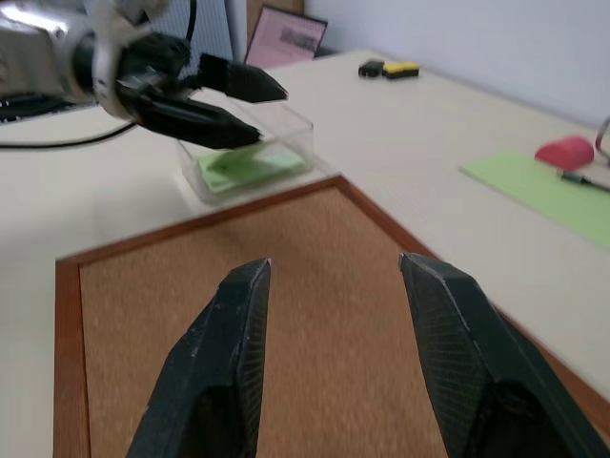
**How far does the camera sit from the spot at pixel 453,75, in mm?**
That's 738 mm.

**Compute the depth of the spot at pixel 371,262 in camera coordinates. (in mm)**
The depth is 317 mm.

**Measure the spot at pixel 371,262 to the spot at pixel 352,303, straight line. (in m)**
I'd say 0.048 m.

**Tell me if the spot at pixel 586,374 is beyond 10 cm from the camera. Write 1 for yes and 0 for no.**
1

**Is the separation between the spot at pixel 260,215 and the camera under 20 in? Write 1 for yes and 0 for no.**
1

